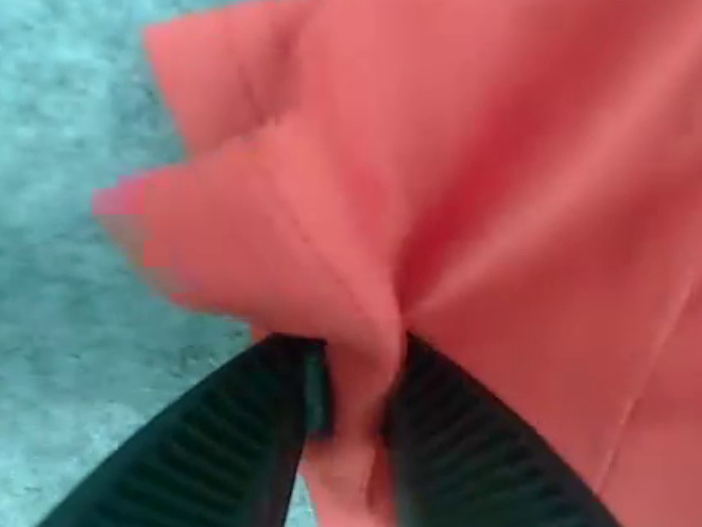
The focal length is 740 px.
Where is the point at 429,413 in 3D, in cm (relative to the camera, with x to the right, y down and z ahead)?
(1.1, 2.1, 10.7)

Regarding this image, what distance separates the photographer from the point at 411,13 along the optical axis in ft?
0.306

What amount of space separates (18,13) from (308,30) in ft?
0.125

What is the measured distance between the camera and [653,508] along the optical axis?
133mm

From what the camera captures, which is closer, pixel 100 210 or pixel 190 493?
pixel 190 493

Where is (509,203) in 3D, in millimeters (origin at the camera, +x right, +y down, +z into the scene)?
(23, -8, 103)

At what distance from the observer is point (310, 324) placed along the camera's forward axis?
0.116 m

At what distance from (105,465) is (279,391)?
0.027 m

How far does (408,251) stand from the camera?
0.111 m

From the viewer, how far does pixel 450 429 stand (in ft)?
0.337

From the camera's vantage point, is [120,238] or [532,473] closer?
[532,473]

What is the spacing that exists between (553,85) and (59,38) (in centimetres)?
6.6

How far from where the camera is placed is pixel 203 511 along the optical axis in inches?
3.50

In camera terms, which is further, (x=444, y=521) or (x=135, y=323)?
(x=135, y=323)

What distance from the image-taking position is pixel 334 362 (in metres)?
0.120

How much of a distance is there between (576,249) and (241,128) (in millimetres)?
52

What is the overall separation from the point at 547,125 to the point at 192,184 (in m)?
0.052

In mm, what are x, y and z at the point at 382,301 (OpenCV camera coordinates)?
(5, 6, 113)

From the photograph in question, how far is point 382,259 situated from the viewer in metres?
0.110

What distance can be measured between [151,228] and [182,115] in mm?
20

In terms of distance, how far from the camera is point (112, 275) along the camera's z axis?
12.2 centimetres
